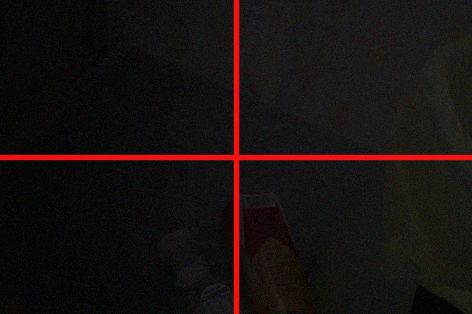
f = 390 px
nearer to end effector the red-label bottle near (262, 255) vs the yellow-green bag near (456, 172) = the yellow-green bag
